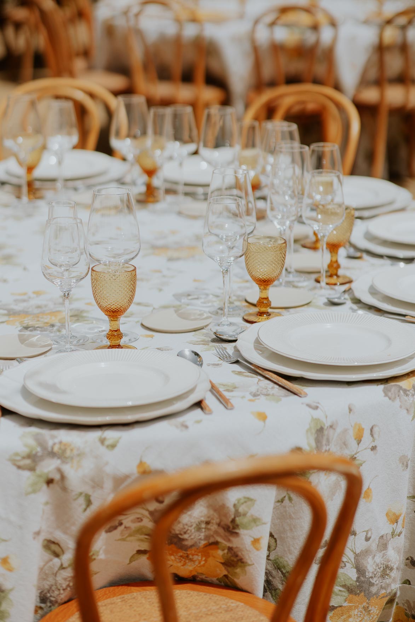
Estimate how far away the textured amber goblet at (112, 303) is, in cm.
251.8
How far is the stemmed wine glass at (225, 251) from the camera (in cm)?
259.1
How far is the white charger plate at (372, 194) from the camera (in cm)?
350.6
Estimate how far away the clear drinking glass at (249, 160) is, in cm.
339.1
